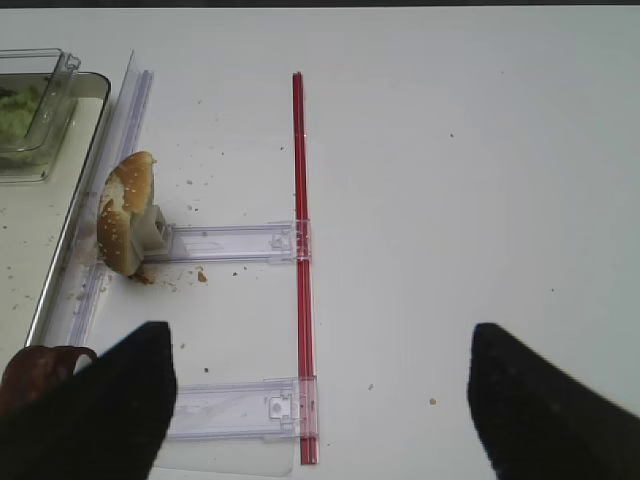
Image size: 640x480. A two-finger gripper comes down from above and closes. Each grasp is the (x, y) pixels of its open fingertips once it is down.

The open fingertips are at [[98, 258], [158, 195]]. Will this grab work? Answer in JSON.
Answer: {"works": false, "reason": "finger_hits_object"}

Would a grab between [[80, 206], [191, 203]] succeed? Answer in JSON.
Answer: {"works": true}

